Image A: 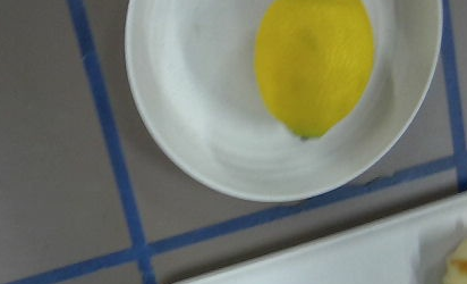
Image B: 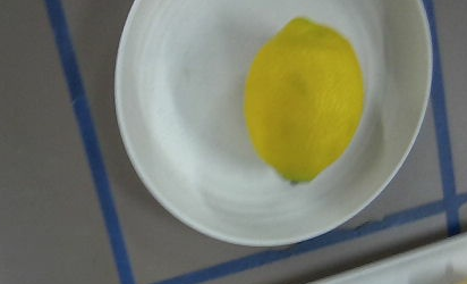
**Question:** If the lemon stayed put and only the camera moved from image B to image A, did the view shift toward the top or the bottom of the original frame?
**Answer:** The bottom.

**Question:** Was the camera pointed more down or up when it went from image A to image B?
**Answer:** Up.

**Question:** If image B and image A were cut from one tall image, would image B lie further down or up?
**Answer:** Up.

